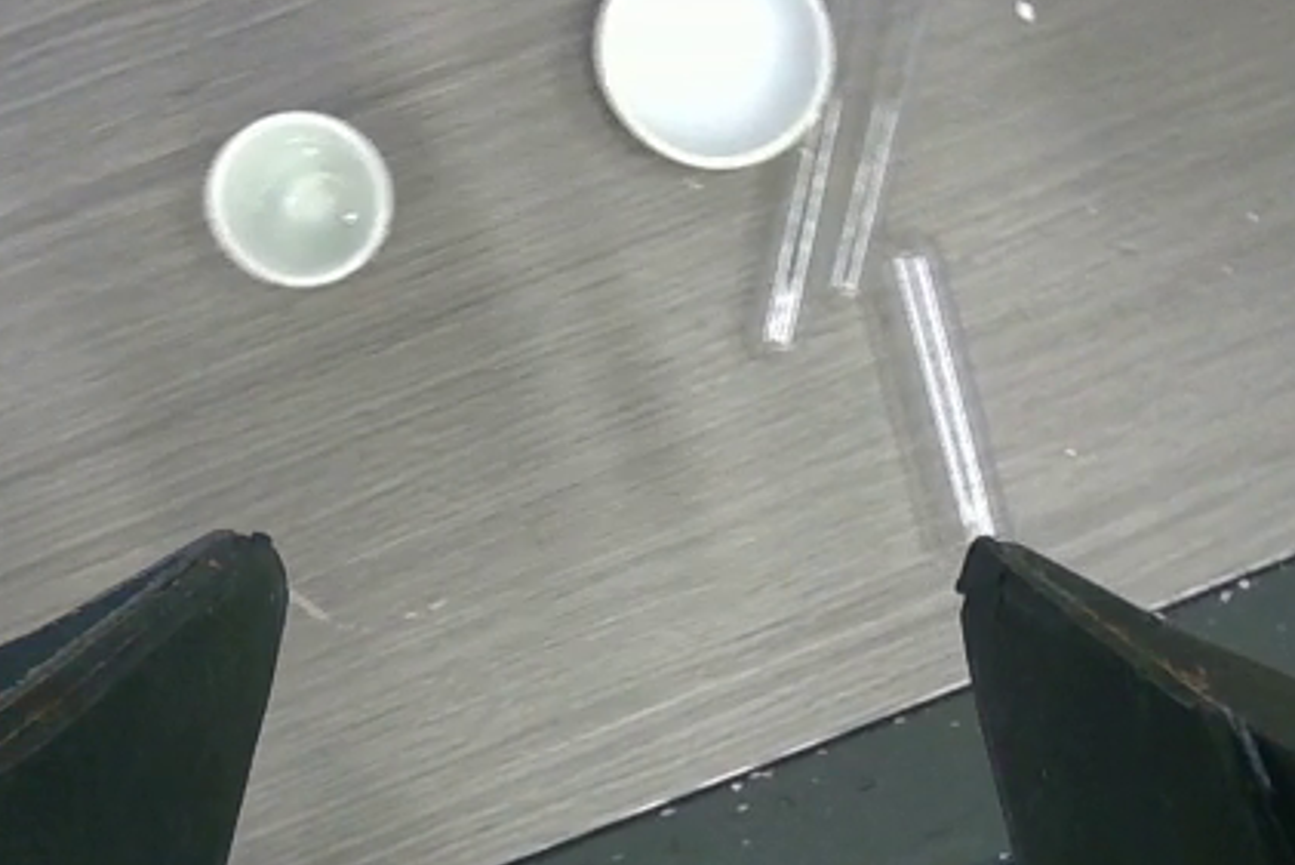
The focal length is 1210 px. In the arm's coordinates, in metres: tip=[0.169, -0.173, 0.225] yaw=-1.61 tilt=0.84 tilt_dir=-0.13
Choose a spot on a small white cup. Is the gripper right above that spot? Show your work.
Small white cup: pixel (296, 189)
Spot straight below the gripper: (550, 445)
Gap right in the image ≈ -0.070 m
Gap up in the image ≈ 0.071 m
Image right, in the arm's axes = (cos(yaw), sin(yaw)) = (cos(-1.61), sin(-1.61)) = (-0.039, -0.999)
Image up, in the arm's axes = (-sin(yaw), cos(yaw)) = (0.999, -0.039)
Move = gap right * image right + gap up * image up = -0.070 * (-0.039, -0.999) + 0.071 * (0.999, -0.039) = (0.074, 0.067) m
Goal = tip + move = (0.169, -0.173) + (0.074, 0.067) = (0.243, -0.106) m
Distance to move = sqrt(0.074^2 + 0.067^2) = 0.100 m
Lined up (within 0.02 m)? 0.100 >= 0.02, so no
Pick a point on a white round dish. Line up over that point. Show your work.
White round dish: pixel (715, 35)
Spot straight below the gripper: (550, 445)
Gap right in the image ≈ 0.045 m
Gap up in the image ≈ 0.118 m
Image right, in the arm's axes = (cos(yaw), sin(yaw)) = (cos(-1.61), sin(-1.61)) = (-0.039, -0.999)
Image up, in the arm's axes = (-sin(yaw), cos(yaw)) = (0.999, -0.039)
Move = gap right * image right + gap up * image up = 0.045 * (-0.039, -0.999) + 0.118 * (0.999, -0.039) = (0.116, -0.050) m
Goal = tip + move = (0.169, -0.173) + (0.116, -0.050) = (0.285, -0.223) m
Distance to move = sqrt(0.116^2 + (-0.050)^2) = 0.126 m
Lined up already (within 0.02 m)? 0.126 >= 0.02, so no
